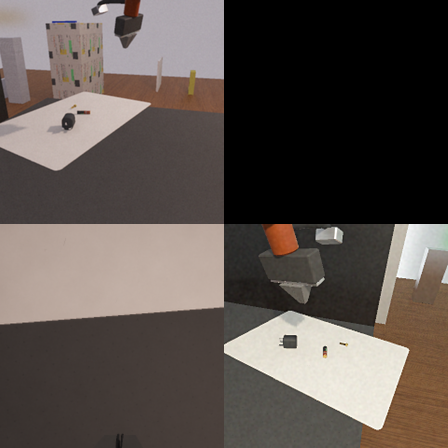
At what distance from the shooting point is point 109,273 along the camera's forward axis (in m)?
0.34

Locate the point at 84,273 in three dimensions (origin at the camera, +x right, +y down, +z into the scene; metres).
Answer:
(-0.034, -0.078, 0.342)

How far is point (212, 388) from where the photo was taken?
0.41 meters

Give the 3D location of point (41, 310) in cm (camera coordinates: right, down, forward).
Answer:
(-8.8, -3.3, 35.8)

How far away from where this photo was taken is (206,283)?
35.0cm

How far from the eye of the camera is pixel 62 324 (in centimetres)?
36.6

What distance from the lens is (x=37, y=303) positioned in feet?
1.16

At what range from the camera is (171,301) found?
357 millimetres

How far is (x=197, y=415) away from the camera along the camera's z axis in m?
0.43

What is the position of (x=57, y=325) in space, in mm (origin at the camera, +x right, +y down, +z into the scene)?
(-69, -14, 367)

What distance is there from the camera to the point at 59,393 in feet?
1.32

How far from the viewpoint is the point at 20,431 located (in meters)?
0.42
